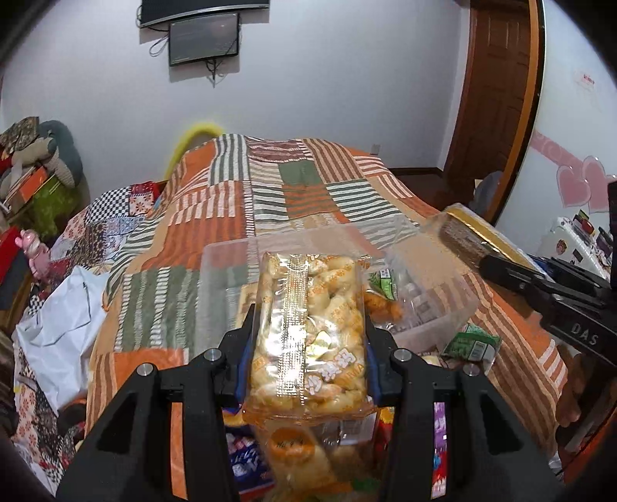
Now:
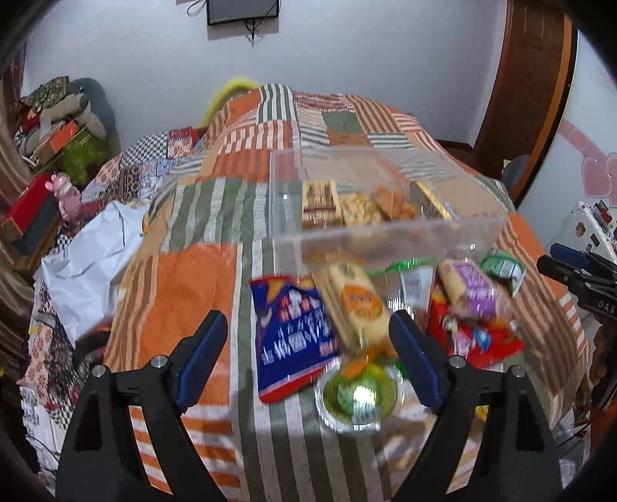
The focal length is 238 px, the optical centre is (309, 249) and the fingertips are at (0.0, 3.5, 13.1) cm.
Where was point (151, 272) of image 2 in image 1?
[110, 369]
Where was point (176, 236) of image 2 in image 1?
[126, 334]
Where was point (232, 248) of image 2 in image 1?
[178, 353]
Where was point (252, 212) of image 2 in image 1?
[194, 311]
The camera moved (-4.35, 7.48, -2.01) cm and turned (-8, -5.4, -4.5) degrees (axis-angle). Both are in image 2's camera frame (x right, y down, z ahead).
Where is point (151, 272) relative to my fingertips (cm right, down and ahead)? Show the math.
Match in image 1: (110, 369)
Lens distortion: too large to triangulate
Depth ≈ 25.1 cm
Right of the camera ≈ -19.9 cm
Down from the camera ≈ 2.9 cm
Offset = (right, down, depth) - fingertips = (-19.9, 2.9, 25.1) - (0.0, 3.5, 13.1) = (-19.9, -0.6, 12.0) cm
Between the fingers? no
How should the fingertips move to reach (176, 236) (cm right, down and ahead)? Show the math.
Match in image 1: (126, 334)
Lens distortion: too large to triangulate
Depth ≈ 27.5 cm
Right of the camera ≈ -17.4 cm
Down from the camera ≈ -1.7 cm
Offset = (right, down, depth) - fingertips = (-17.4, -1.7, 27.5) - (0.0, 3.5, 13.1) = (-17.4, -5.2, 14.4) cm
Between the fingers? no
